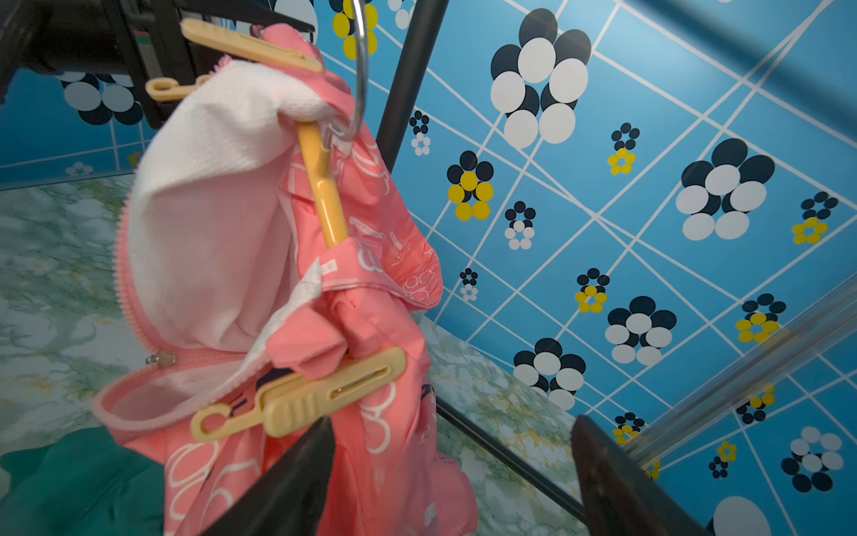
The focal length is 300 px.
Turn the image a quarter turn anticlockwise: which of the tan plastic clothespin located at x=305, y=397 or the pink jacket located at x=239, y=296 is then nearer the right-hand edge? the tan plastic clothespin
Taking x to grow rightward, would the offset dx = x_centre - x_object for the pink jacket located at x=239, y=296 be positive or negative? positive
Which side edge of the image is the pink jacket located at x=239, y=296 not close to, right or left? right
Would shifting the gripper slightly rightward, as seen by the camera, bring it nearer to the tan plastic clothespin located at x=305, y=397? no
